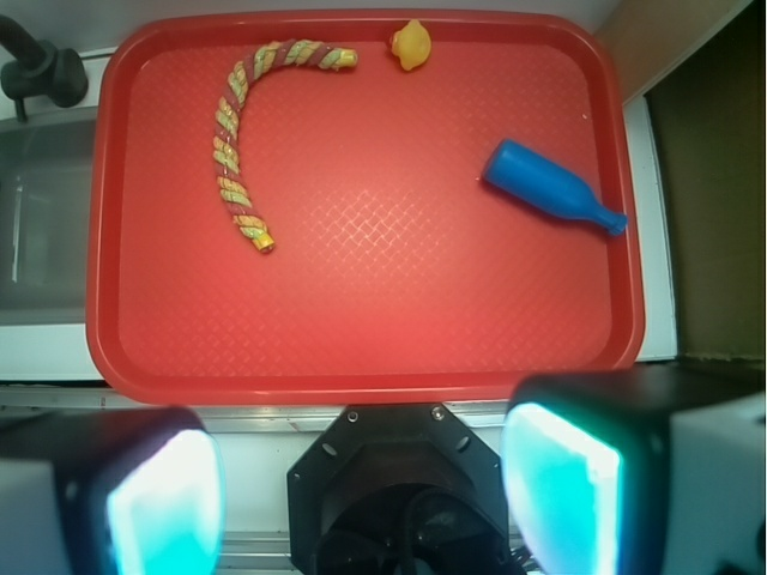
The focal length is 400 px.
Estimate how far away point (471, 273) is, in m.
0.30
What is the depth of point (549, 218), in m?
0.30
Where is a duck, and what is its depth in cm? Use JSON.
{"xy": [410, 44], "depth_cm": 29.3}
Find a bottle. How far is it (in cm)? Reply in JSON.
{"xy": [551, 187], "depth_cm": 27.9}
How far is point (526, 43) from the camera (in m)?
0.32
